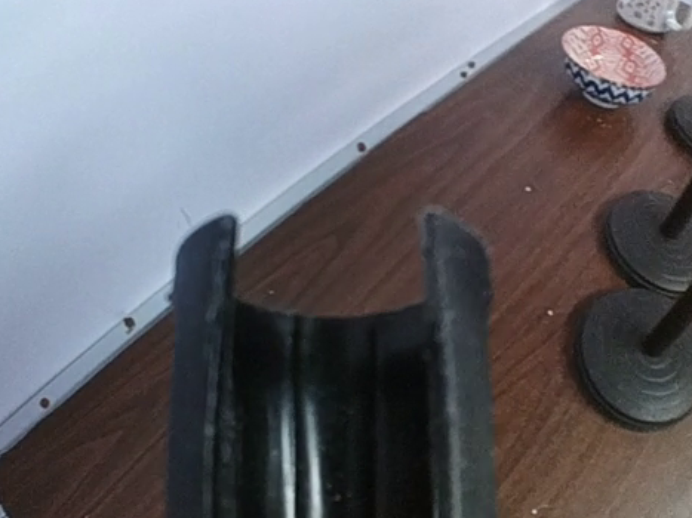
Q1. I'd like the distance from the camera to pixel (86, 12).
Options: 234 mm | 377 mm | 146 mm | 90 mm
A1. 234 mm

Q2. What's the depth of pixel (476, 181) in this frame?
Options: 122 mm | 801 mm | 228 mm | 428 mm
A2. 428 mm

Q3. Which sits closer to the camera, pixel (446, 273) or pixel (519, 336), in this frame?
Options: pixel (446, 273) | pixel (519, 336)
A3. pixel (446, 273)

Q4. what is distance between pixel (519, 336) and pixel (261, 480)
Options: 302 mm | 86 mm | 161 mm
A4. 302 mm

